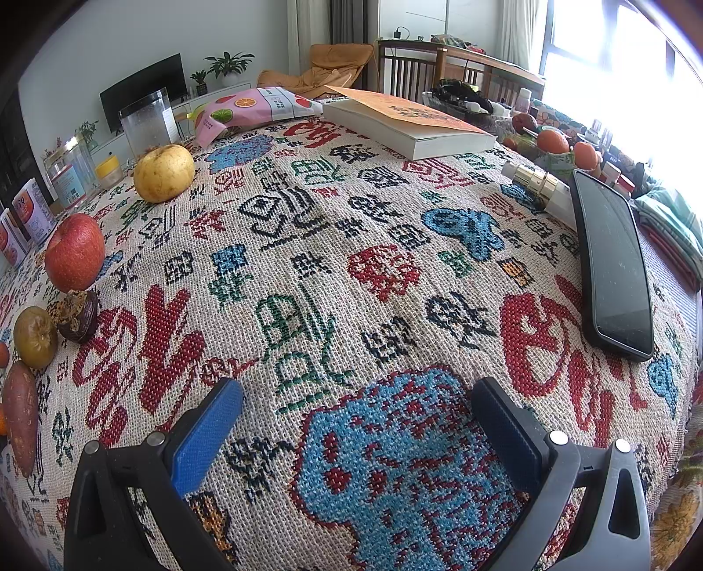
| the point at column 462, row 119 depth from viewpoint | 49.5 centimeters. |
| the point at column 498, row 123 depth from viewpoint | 46.5 centimeters. |
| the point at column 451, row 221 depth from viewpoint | 18.3 centimeters. |
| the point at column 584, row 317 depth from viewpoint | 12.9 centimeters. |
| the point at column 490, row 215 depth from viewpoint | 19.0 centimeters. |
